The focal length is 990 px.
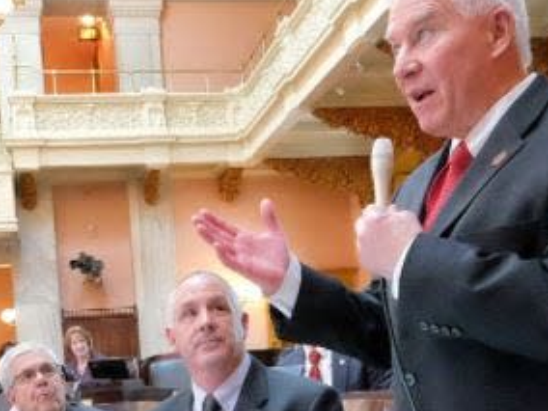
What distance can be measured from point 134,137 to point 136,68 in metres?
1.73

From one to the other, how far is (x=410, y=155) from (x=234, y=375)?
9.81 meters

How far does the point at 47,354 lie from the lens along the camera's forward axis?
121 inches

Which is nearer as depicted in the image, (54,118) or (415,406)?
(415,406)

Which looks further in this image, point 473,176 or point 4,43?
point 4,43

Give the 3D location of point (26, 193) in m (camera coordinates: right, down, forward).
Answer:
(-3.38, -0.16, 13.43)

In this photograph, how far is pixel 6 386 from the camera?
3.04 meters

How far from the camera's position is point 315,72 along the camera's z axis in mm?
9586

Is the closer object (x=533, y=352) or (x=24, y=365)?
(x=533, y=352)

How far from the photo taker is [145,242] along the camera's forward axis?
13.8 m

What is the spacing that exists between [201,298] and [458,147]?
1.09 m

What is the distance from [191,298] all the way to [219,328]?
0.37ft

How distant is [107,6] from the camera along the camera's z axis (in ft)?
47.7

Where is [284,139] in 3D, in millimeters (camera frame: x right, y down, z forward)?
(131, -848, 13157)

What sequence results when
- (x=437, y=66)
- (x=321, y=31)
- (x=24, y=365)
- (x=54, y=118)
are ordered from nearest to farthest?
1. (x=437, y=66)
2. (x=24, y=365)
3. (x=321, y=31)
4. (x=54, y=118)

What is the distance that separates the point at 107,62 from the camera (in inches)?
651

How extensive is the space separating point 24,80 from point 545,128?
12.9m

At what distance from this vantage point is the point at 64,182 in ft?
45.5

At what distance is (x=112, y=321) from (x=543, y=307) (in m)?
12.9

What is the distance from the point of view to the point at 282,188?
572 inches

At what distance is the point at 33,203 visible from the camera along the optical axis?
13.5m

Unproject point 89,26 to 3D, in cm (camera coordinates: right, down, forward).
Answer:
(-303, -293, 1646)

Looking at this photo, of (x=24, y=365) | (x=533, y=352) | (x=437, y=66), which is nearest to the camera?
(x=533, y=352)
